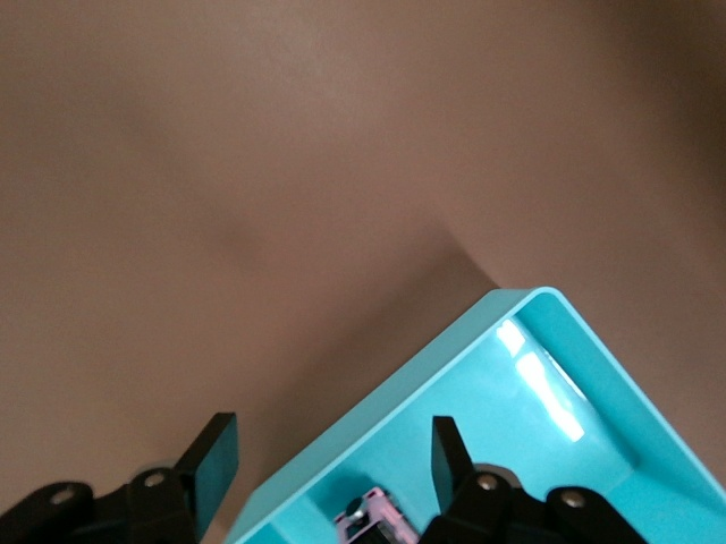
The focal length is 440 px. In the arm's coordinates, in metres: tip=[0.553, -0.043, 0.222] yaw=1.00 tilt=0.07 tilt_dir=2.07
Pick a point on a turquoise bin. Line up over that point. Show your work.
Turquoise bin: pixel (542, 402)
Spot straight below the gripper: (342, 326)
Offset right in the image ≈ 0.185 m
Offset up in the image ≈ -0.075 m
Image right, in the arm's axes = (cos(yaw), sin(yaw)) = (cos(1.00), sin(1.00)) = (0.540, 0.841)
Image up, in the arm's axes = (-sin(yaw), cos(yaw)) = (-0.841, 0.540)
Move = offset right · image right + offset up · image up = 0.185 · (0.540, 0.841) + (-0.075) · (-0.841, 0.540) = (0.163, 0.115) m
New position = tip + move = (0.553, -0.043) + (0.163, 0.115) = (0.716, 0.072) m
Distance to move = √(0.163² + 0.115²) = 0.199 m
Lined up before moving (within 0.02 m)? 0.199 ≥ 0.02, so no
